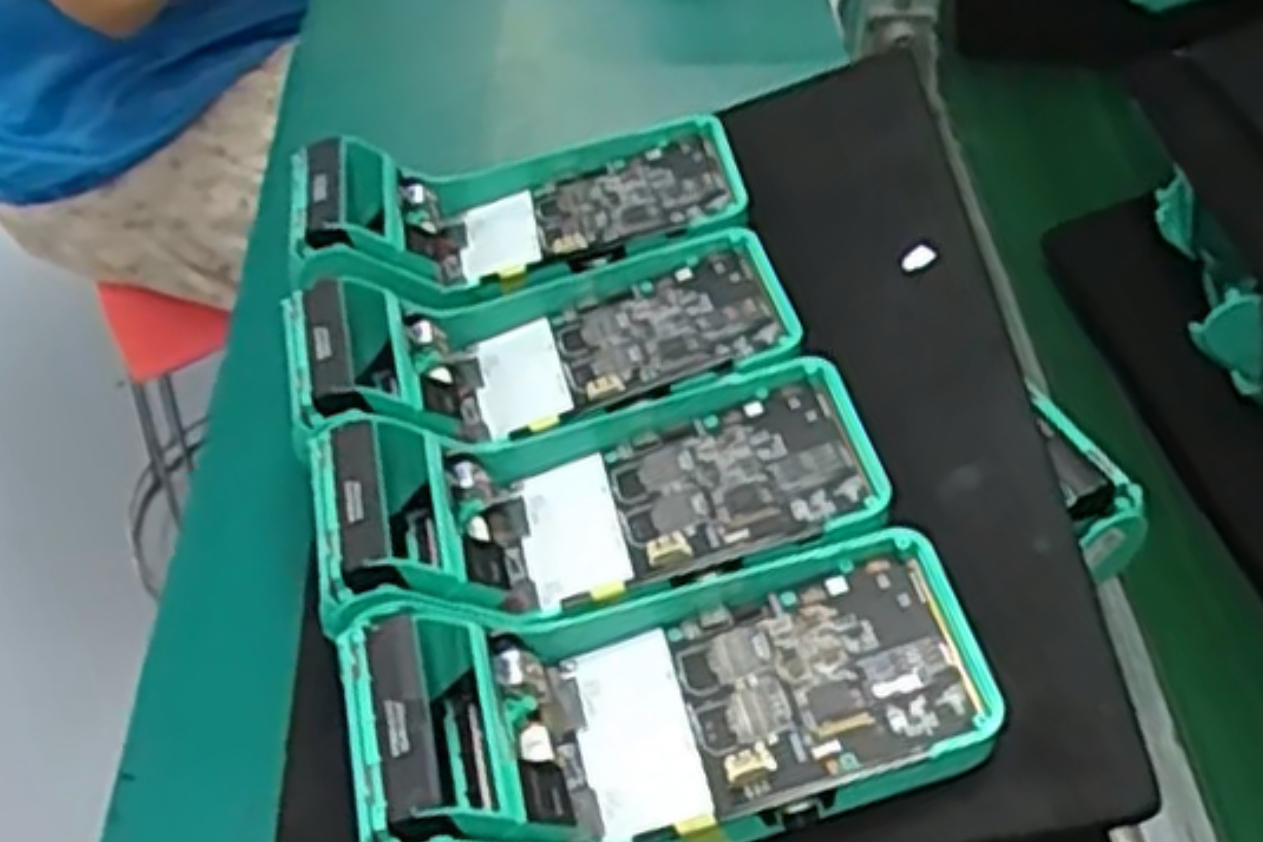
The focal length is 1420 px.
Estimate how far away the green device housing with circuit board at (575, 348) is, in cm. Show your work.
Edges: (293, 371), (798, 316)
True size ≈ 18.1 cm
Size in the image = √((798 − 293)² + (371 − 316)²) = 508 px
Depth = focal length × true size / size in the image = 1420 × 18.1 / 508 = 50.6 cm
